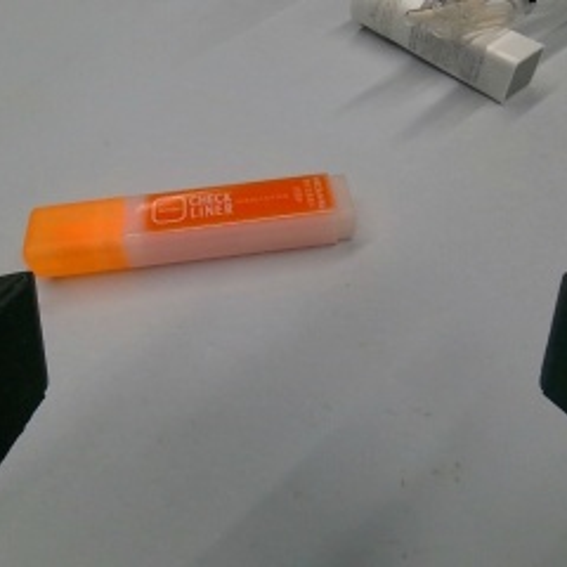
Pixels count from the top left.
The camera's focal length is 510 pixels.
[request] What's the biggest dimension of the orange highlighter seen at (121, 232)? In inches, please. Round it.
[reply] 5 in.
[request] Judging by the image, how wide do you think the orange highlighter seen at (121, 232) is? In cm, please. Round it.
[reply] roughly 3 cm
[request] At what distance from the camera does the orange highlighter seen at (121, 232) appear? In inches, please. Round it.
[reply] Its depth is about 7 in.
